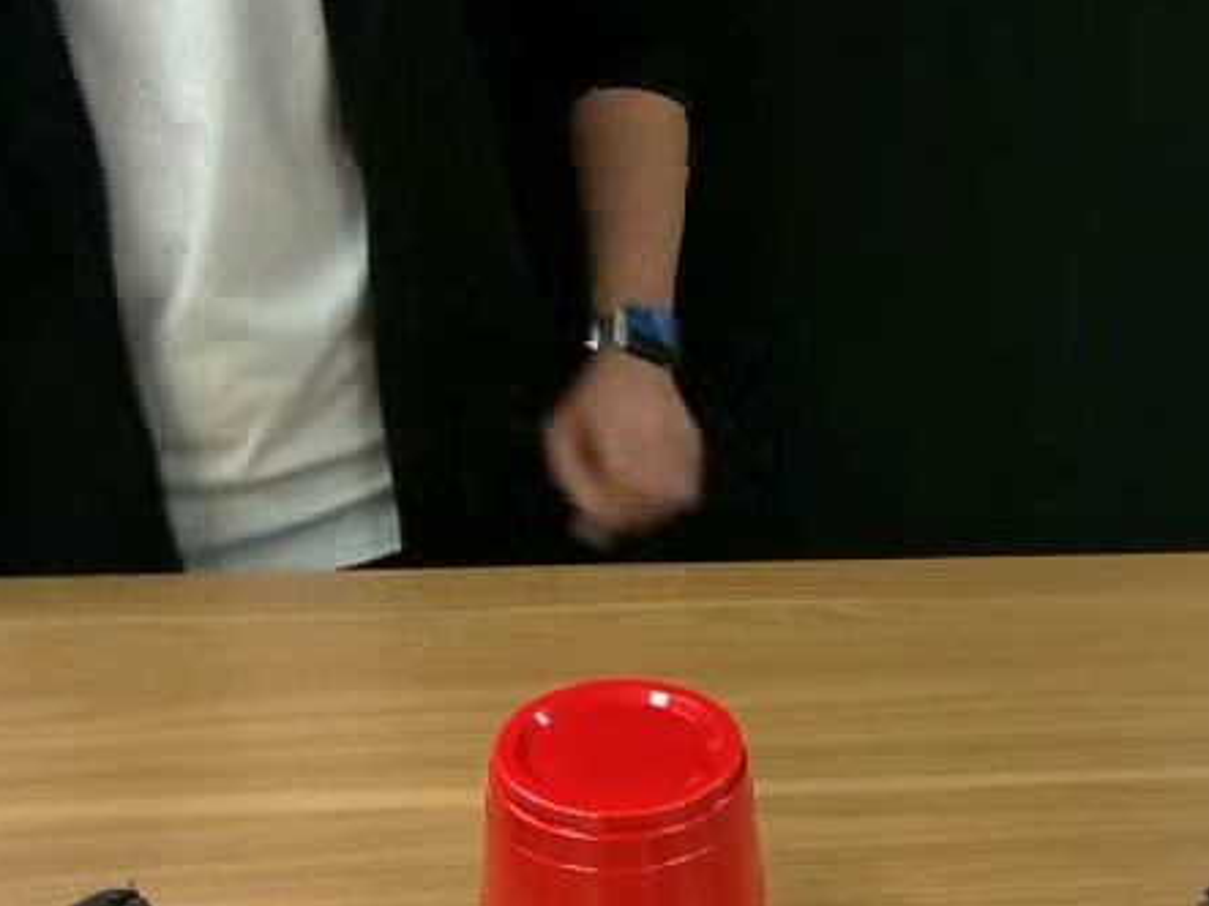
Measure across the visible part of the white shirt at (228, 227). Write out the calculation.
True span ≈ 13.7 cm
Edge pixels: (116, 250), (360, 202)
Span in the image = √((360 - 116)² + (250 - 202)²) = 249 px
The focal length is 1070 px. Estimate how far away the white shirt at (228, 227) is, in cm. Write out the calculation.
Depth = focal length × true span / span in the image = 1070 × 13.7 / 249 = 58.9 cm
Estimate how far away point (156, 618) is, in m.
0.59
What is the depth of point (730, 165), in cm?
72.4
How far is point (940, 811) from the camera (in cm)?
41.8
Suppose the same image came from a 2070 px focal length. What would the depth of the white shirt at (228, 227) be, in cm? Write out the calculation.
Depth = focal length × true span / span in the image = 2070 × 13.7 / 249 = 113.9 cm
